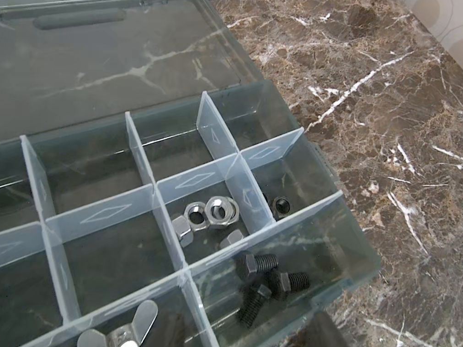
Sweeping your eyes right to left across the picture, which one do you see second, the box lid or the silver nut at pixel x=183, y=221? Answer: the box lid
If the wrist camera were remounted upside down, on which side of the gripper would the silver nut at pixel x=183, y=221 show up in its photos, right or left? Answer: right
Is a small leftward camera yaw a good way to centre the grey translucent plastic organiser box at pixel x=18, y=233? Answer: yes
